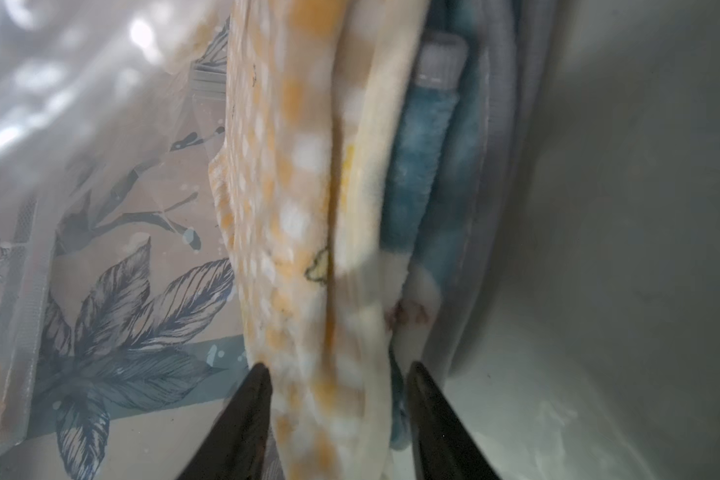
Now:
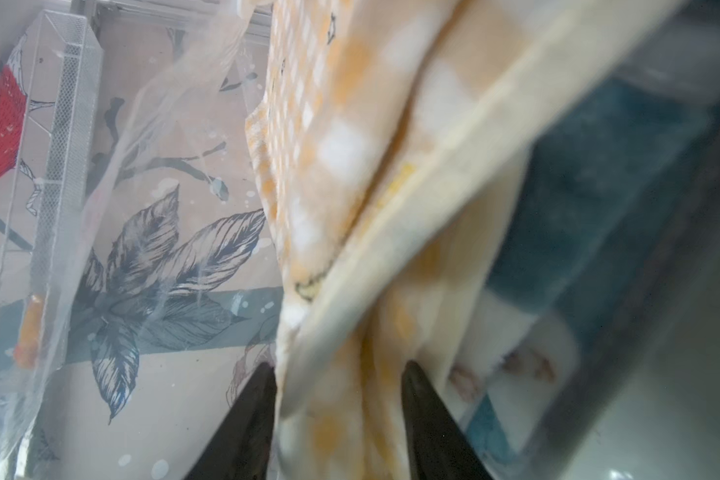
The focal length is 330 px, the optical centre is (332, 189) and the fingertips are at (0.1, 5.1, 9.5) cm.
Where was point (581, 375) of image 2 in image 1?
[443, 310]
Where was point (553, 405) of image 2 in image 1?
[427, 341]
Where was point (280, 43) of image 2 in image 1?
[231, 94]
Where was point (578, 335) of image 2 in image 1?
[437, 281]
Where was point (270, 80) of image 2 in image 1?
[228, 126]
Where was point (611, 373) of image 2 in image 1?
[460, 303]
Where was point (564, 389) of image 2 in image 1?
[433, 325]
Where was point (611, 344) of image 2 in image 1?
[457, 283]
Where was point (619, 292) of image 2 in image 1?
[453, 243]
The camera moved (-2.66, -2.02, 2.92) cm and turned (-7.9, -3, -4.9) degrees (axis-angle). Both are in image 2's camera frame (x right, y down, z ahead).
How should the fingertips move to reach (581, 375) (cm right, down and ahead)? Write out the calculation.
Match in image 1: (443, 310)
Lens distortion: small
Corrected for the turn = (443, 310) rotated by (7.9, 3, 4.9) degrees = (449, 272)
Parallax in x = 449 − 581 = -132 px
Pixels from centre = 449 − 332 = 117 px
Depth = (focal length × move right − pixels from centre × move ahead) / parallax = (330 × (-2.66) − 117 × 2.92) / (-132) = (-877.8 − 341.64) / (-132) = -1219.44 / (-132) = 9.2 cm
Right of the camera ≈ 7.0 cm
Down from the camera ≈ 4.9 cm
From the fingertips = (right, down, depth) − fingertips = (7.0, 4.9, 9.2) − (0.1, 5.1, 9.5) = (6.9, -0.2, -0.3) cm
If I closed now, would that point be between the fingertips? no
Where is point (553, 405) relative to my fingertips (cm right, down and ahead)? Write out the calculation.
Match in image 1: (427, 341)
Lens distortion: small
Corrected for the turn = (427, 341) rotated by (7.9, 3, 4.9) degrees = (429, 298)
Parallax in x = 429 − 553 = -124 px
Pixels from centre = 429 − 332 = 97 px
Depth = (focal length × move right − pixels from centre × move ahead) / parallax = (330 × (-2.66) − 97 × 2.92) / (-124) = (-877.8 − 283.24) / (-124) = -1161.04 / (-124) = 9.4 cm
Right of the camera ≈ 6.3 cm
Down from the camera ≈ 5.7 cm
From the fingertips = (right, down, depth) − fingertips = (6.3, 5.7, 9.4) − (0.1, 5.1, 9.5) = (6.2, 0.6, -0.1) cm
If I closed now, would that point be between the fingertips? no
